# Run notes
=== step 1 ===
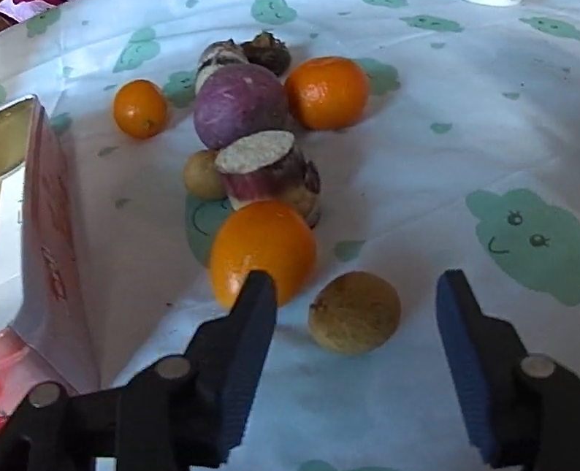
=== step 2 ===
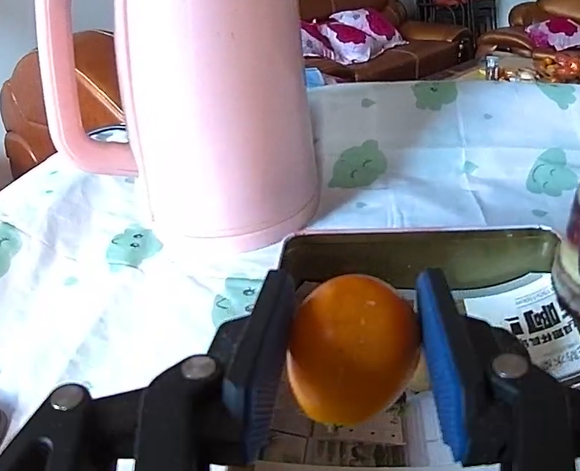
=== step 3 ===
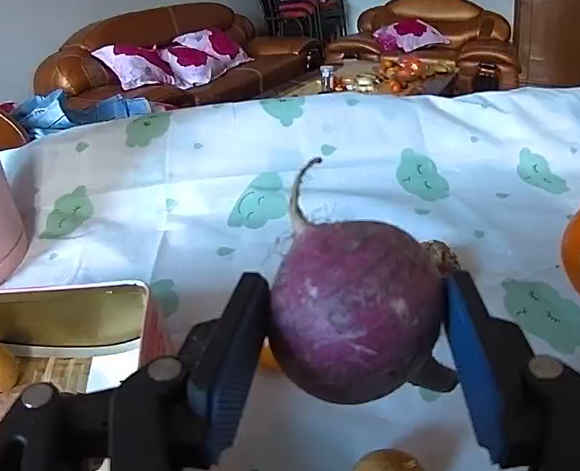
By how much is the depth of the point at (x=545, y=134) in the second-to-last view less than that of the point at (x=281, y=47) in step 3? 295.2 cm
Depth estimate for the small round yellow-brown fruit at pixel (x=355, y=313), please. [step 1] 13.2 cm
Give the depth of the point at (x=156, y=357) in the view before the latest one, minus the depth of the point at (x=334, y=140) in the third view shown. -17.3 cm
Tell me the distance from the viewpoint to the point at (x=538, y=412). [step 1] 6.5 cm
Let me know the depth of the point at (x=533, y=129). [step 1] 21.5 cm
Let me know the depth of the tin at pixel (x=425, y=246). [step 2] 23.1 cm
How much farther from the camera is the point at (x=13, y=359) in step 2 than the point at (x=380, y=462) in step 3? 7.6 cm
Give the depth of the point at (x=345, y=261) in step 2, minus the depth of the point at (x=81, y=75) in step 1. -13.8 cm
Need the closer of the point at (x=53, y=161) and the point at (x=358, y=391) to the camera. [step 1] the point at (x=358, y=391)
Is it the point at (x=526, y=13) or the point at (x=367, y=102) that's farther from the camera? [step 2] the point at (x=526, y=13)
